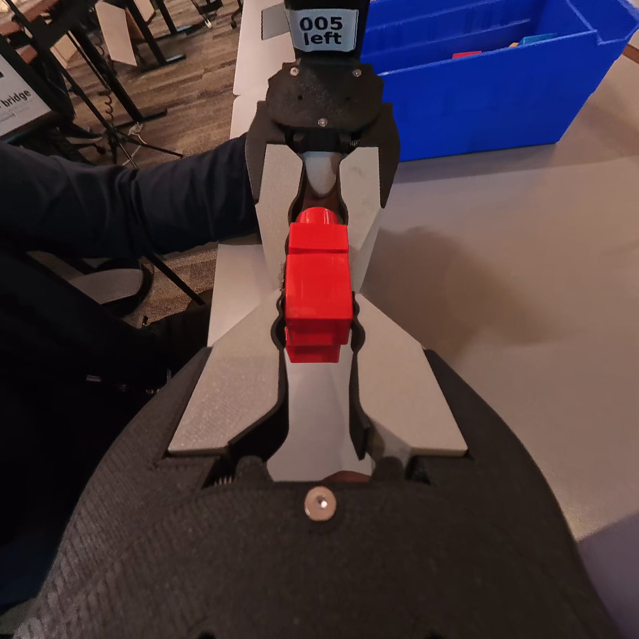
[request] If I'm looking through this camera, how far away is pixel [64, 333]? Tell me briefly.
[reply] Pixel [64, 333] has a depth from the camera of 30.6 centimetres.
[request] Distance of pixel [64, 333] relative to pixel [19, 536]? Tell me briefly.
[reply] The actual distance between pixel [19, 536] and pixel [64, 333] is close to 19.7 centimetres.
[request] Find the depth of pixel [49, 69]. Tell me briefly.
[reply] Measured from the camera, pixel [49, 69] is 131.4 centimetres away.
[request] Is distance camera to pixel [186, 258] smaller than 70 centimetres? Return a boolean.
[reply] False
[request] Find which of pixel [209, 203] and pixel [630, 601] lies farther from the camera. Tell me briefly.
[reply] Between pixel [209, 203] and pixel [630, 601], the greater distance from the camera belongs to pixel [209, 203].
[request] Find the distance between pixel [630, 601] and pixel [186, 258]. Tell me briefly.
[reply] Pixel [630, 601] and pixel [186, 258] are 167.4 centimetres apart.
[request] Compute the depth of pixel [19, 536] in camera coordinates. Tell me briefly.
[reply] Pixel [19, 536] sits 25.4 centimetres from the camera.
